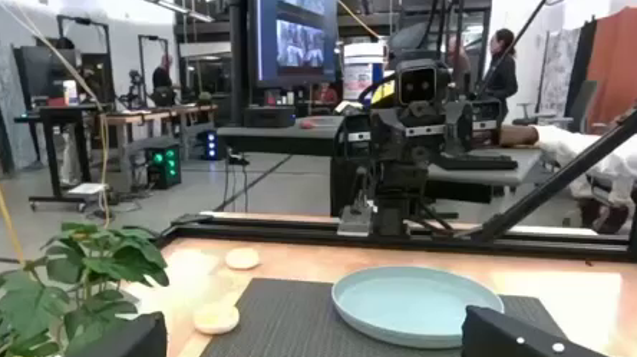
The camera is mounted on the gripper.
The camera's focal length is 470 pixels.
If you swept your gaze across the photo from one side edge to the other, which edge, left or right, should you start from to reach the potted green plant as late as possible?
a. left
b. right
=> b. right
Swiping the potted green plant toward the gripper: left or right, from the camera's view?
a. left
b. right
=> b. right
